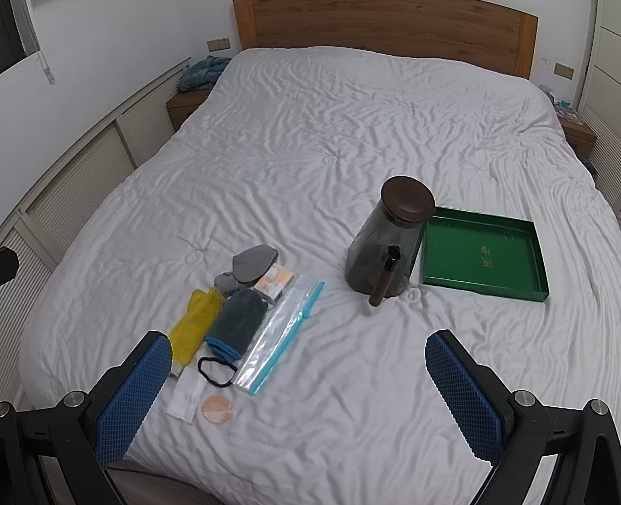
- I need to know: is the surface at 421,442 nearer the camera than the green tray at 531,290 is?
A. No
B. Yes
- B
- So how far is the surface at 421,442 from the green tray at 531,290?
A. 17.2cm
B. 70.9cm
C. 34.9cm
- C
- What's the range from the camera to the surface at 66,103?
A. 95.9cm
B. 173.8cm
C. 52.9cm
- A
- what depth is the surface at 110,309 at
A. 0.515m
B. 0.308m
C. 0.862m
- A
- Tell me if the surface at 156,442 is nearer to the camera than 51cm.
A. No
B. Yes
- B
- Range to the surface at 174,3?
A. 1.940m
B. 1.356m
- B
